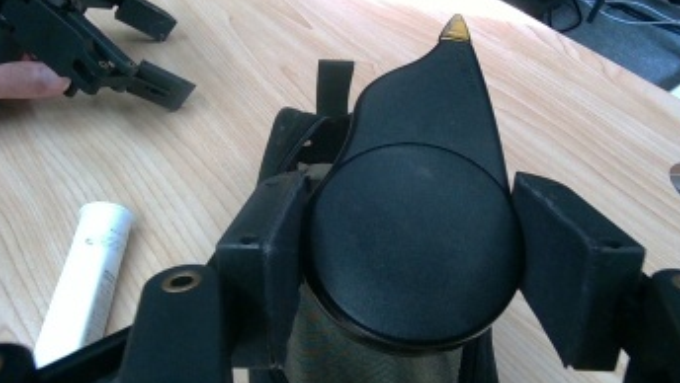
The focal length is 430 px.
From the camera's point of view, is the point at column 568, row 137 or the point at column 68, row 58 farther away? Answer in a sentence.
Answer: Measured from the camera, the farther of the point at column 68, row 58 and the point at column 568, row 137 is the point at column 568, row 137.
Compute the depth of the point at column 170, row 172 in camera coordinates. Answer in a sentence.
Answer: From where the picture was taken, the point at column 170, row 172 is about 27.9 centimetres away.
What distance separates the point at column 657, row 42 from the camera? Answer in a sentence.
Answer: The distance between the camera and the point at column 657, row 42 comes out to 147.7 centimetres.
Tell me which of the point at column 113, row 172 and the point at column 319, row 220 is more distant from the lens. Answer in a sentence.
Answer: Between the point at column 113, row 172 and the point at column 319, row 220, the object deeper in the scene is the point at column 113, row 172.
